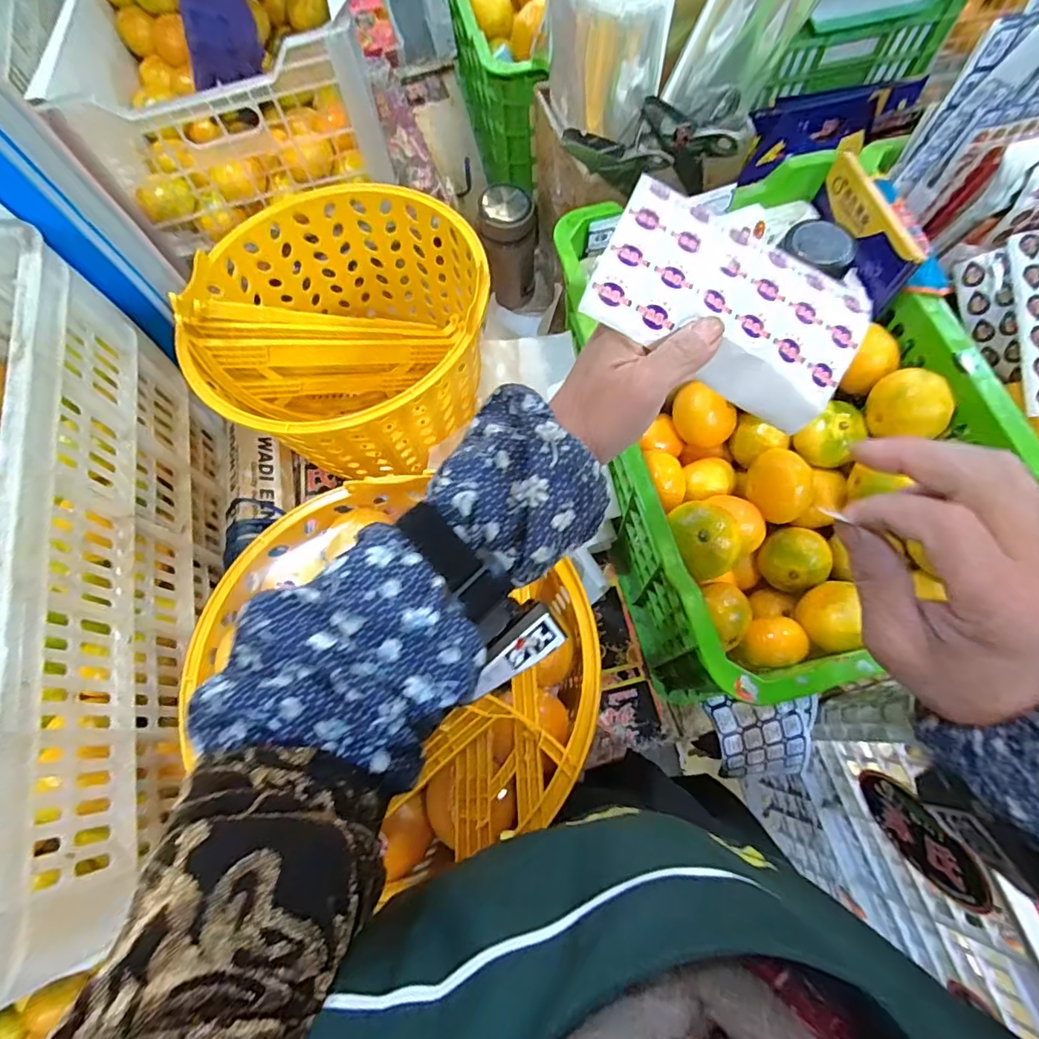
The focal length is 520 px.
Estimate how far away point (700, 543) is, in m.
0.436
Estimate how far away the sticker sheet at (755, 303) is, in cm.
28.5
